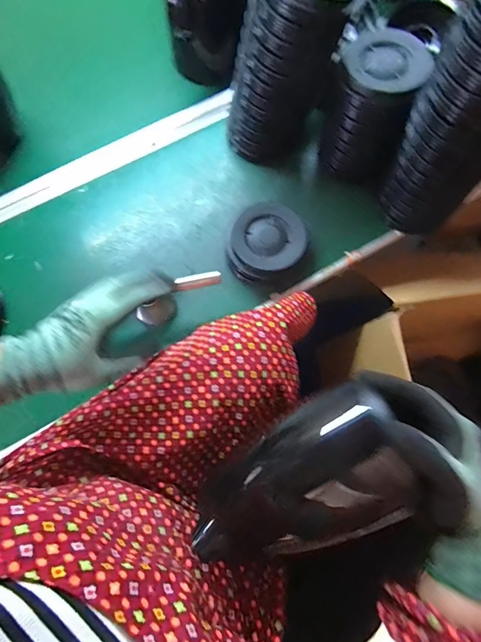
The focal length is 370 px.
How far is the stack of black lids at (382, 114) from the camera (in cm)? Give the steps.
Edges: (401, 30), (335, 177)
Real size ≈ 24.1 cm
Size in pixels = √((401 − 335)² + (177 − 30)²) = 161 px
Distance = focal length × real size ÷ size in pixels = 370 × 24.1 ÷ 161 = 55.4 cm
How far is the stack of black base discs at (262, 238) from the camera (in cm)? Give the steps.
Edges: (227, 242), (309, 242)
Real size ≈ 12.4 cm
Size in pixels = 309 − 227 = 82 px
Distance = focal length × real size ÷ size in pixels = 370 × 12.4 ÷ 82 = 56.0 cm
